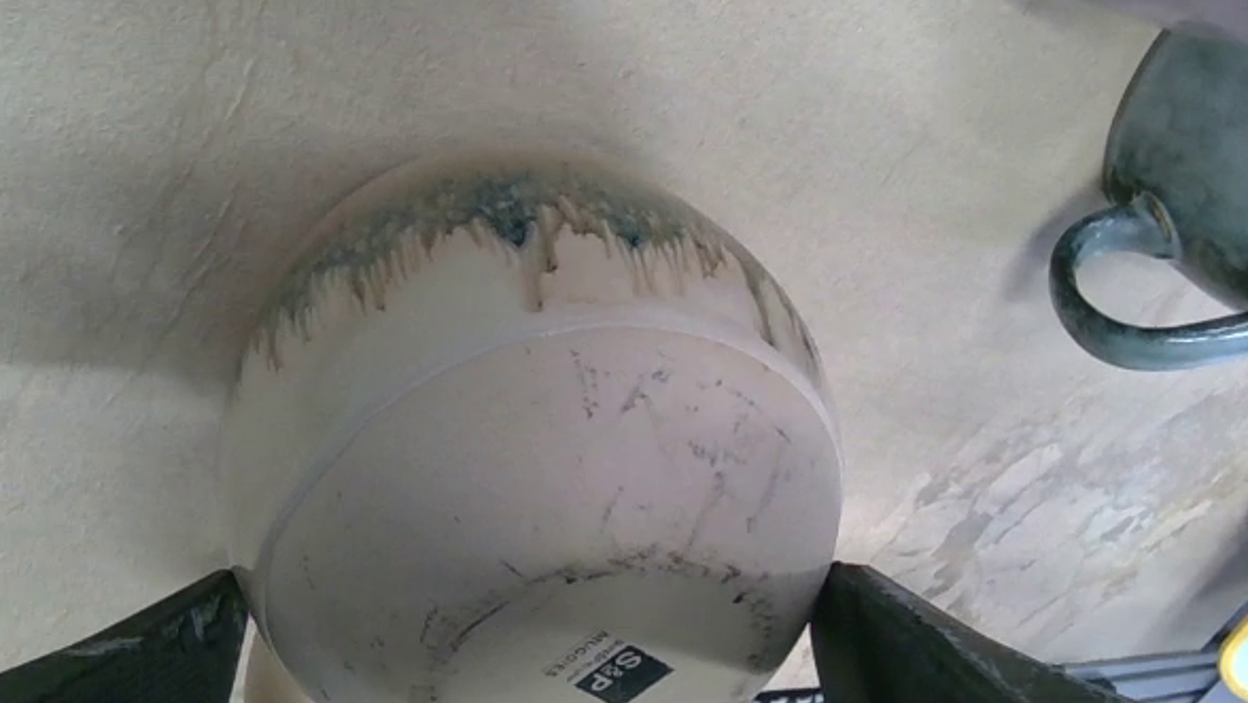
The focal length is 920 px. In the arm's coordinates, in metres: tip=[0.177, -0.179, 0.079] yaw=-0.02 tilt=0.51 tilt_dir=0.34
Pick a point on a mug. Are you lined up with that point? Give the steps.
Mug: pixel (533, 474)
Where the gripper would land: (547, 585)
Gap right in the picture: about -0.009 m
Gap up in the picture: about 0.038 m
Picture right, in the arm's axes = (cos(yaw), sin(yaw)) = (cos(-0.02), sin(-0.02)) = (1.000, -0.020)
Picture up, in the arm's axes = (-sin(yaw), cos(yaw)) = (0.020, 1.000)
Move = gap right * picture right + gap up * picture up = -0.009 * (1.000, -0.020) + 0.038 * (0.020, 1.000) = (-0.008, 0.038) m
New position = tip + move = (0.177, -0.179) + (-0.008, 0.038) = (0.169, -0.141) m
Distance to move = sqrt((-0.008)^2 + 0.038^2) = 0.039 m
Lined up (within 0.02 m)? 0.039 >= 0.02, so no
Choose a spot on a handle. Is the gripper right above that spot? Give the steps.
Handle: pixel (1128, 230)
Where the gripper would land: (547, 585)
Gap right in the picture: about 0.202 m
Gap up in the picture: about 0.000 m
Picture right, in the arm's axes = (cos(yaw), sin(yaw)) = (cos(-0.02), sin(-0.02)) = (1.000, -0.020)
Picture up, in the arm's axes = (-sin(yaw), cos(yaw)) = (0.020, 1.000)
Move = gap right * picture right + gap up * picture up = 0.202 * (1.000, -0.020) + 0.000 * (0.020, 1.000) = (0.202, -0.004) m
New position = tip + move = (0.177, -0.179) + (0.202, -0.004) = (0.379, -0.183) m
Distance to move = sqrt(0.202^2 + (-0.004)^2) = 0.202 m
Lined up (within 0.02 m)? 0.202 >= 0.02, so no
